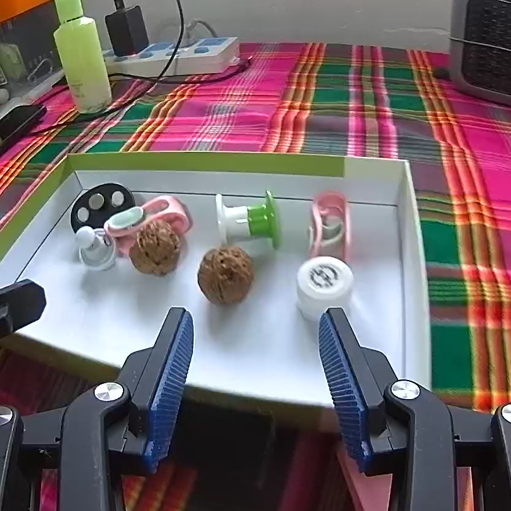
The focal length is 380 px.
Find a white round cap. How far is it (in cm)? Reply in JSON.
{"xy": [324, 280], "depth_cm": 17.2}
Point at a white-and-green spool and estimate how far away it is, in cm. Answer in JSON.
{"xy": [249, 219], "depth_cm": 20.1}
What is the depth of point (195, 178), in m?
0.249
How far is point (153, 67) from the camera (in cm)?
44.3
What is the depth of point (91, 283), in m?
0.211
